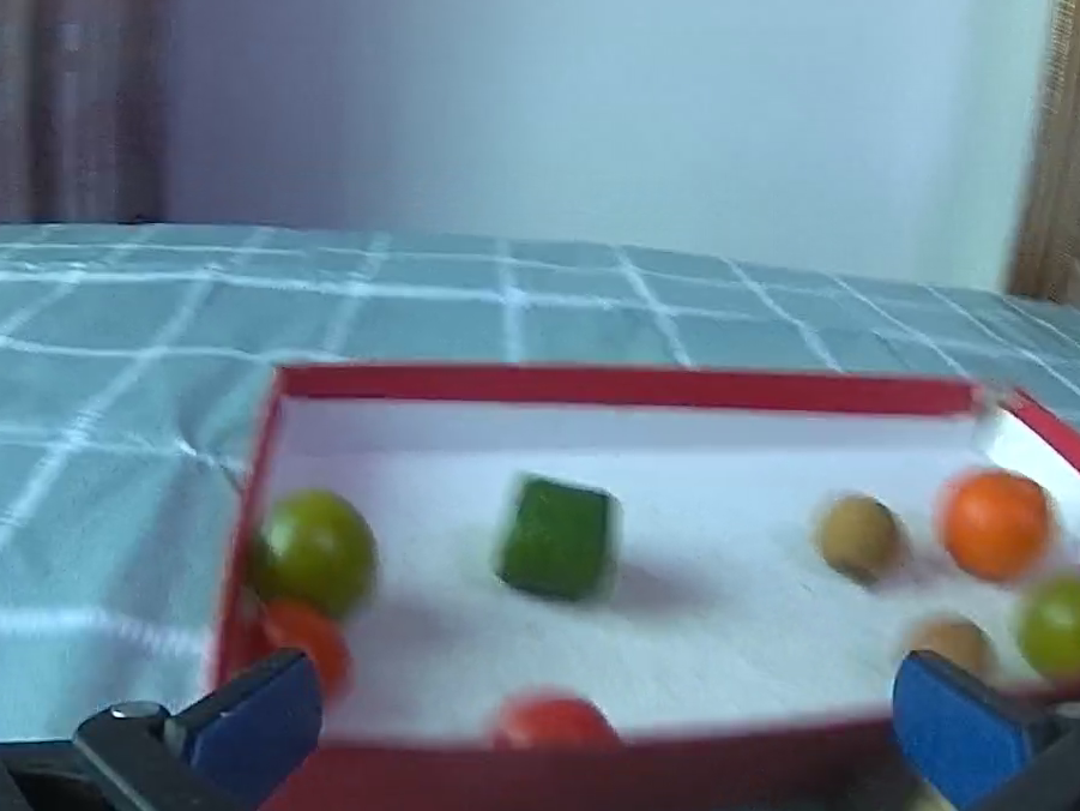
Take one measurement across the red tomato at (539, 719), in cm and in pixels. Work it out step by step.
True size: about 2.3 cm
Edge pixels: (498, 719), (605, 719)
Size in pixels = 605 - 498 = 107 px
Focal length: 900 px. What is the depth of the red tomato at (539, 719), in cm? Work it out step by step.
Distance = focal length * true size / size in pixels = 900 * 2.3 / 107 = 19.3 cm
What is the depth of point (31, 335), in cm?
38.1
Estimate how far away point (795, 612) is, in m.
0.27
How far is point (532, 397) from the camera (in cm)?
33.5
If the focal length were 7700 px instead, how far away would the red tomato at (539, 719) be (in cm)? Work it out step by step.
Distance = focal length * true size / size in pixels = 7700 * 2.3 / 107 = 165.5 cm
